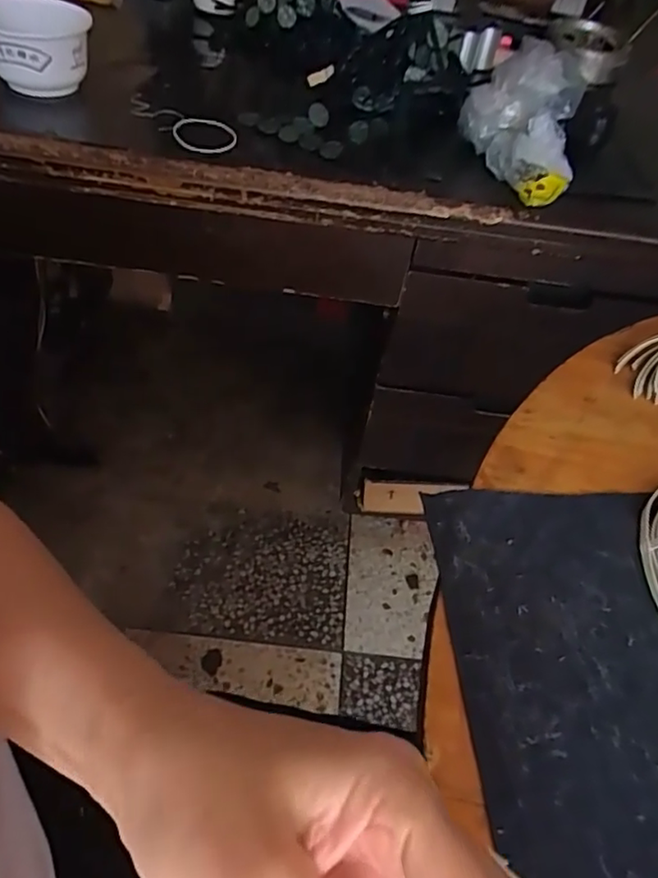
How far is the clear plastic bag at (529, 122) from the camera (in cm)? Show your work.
Endpoints: (477, 153), (574, 58)
Physical size: about 15.5 cm
Size in the image = sqrt((574 - 477)^2 + (153 - 58)^2) = 136 px
Focal length: about 600 px
Depth = focal length * physical size / size in the image = 600 * 15.5 / 136 = 68.4 cm
